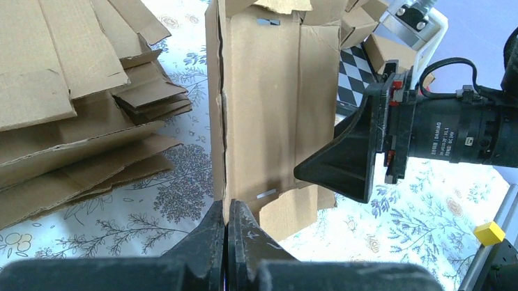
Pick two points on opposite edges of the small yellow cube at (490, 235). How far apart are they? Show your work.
Actual size ≈ 3.4 cm
Opposite edges: (485, 224), (494, 244)
Size in the image = sqrt((494 - 485)^2 + (244 - 224)^2) = 22 px
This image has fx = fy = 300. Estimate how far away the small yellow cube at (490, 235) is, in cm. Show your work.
Depth = focal length * actual size / size in the image = 300 * 3.4 / 22 = 46.4 cm
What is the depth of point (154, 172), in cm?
26.1
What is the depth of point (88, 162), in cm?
23.4
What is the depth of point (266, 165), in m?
0.309
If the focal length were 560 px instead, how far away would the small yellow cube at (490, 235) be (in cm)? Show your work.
Depth = focal length * actual size / size in the image = 560 * 3.4 / 22 = 86.5 cm
